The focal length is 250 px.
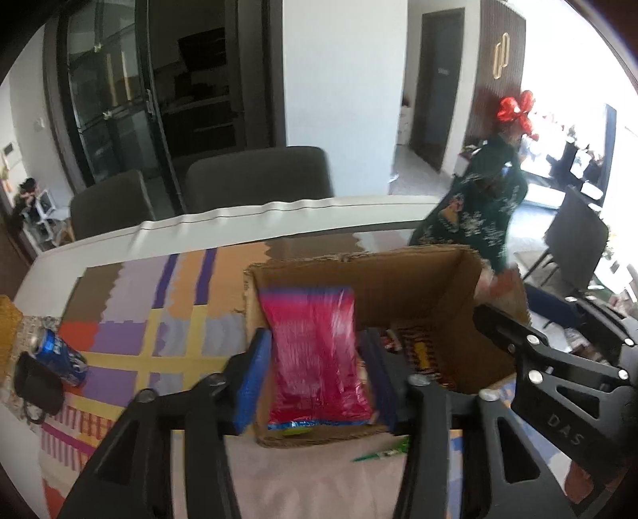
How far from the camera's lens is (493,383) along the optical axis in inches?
7.48

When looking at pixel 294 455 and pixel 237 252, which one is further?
pixel 237 252

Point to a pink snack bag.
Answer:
(319,355)

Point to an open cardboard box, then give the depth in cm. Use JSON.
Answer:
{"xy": [399, 276], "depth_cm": 24.6}

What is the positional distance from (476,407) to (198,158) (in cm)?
330.7

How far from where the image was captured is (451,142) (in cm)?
205.5

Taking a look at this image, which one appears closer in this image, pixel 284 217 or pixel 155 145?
pixel 284 217

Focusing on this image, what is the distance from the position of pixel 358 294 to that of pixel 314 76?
1.146 m

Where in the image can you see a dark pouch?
[38, 391]

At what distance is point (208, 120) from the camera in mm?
2450

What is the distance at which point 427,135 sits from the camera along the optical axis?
269.8 centimetres

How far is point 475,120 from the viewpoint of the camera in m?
1.684

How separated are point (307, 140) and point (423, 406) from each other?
131.1 centimetres

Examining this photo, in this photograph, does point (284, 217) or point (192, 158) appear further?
point (192, 158)

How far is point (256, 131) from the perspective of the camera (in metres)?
1.242

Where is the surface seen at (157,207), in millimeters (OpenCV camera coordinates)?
(-1089, -439, 1385)

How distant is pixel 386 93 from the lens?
982mm

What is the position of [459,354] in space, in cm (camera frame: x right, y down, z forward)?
(18.2, 10.5, 26.1)

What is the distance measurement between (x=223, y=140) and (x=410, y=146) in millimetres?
2597

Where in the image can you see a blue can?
(60, 355)

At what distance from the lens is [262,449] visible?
0.733 feet
